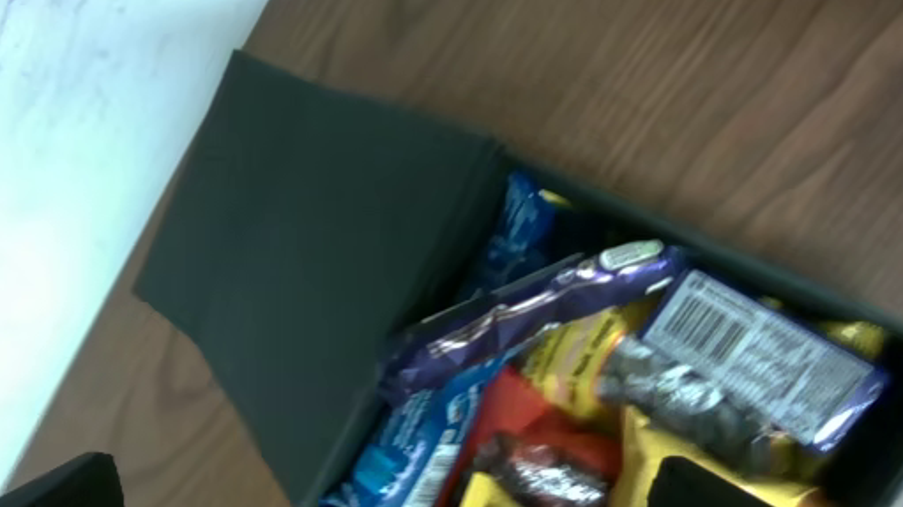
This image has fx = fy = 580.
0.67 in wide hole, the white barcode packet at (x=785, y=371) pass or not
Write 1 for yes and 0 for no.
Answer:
0
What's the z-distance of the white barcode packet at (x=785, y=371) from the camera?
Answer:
around 21.5 cm
